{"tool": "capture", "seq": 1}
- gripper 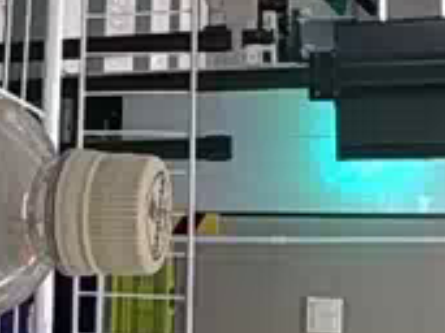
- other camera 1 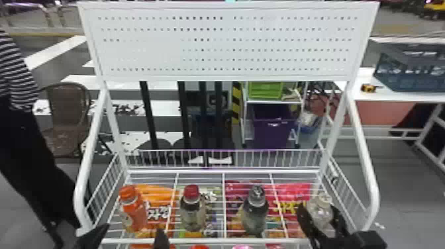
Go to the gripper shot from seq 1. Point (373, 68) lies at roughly 1.27 meters from the camera.
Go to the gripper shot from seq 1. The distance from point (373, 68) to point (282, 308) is 0.96 meters.
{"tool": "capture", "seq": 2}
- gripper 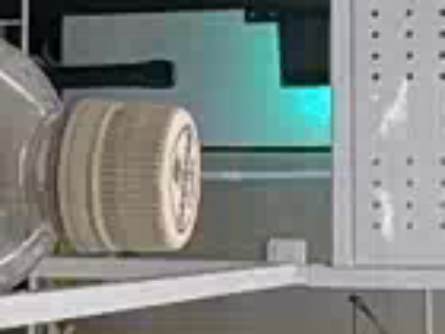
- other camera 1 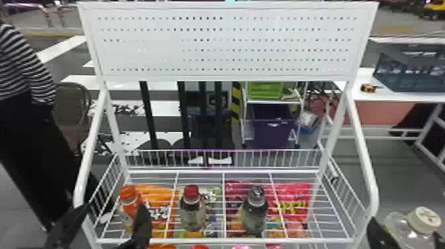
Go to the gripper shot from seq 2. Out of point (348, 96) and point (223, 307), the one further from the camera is point (223, 307).
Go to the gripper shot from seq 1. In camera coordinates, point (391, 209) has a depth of 1.97 meters.
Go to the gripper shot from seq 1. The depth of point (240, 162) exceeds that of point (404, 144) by 0.73 meters.
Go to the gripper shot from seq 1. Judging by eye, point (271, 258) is 1.95 meters from the camera.
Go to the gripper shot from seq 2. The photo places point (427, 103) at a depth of 0.51 meters.
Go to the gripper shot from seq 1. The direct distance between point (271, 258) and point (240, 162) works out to 0.37 meters.
